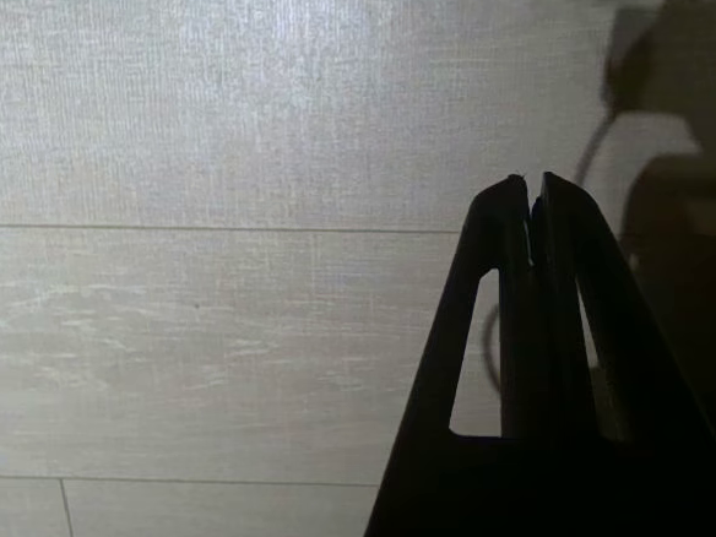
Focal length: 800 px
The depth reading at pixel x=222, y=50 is 495 millimetres.
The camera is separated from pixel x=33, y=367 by 599 millimetres.
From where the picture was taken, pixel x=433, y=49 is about 477 millimetres away.
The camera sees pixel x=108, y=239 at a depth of 552 millimetres.
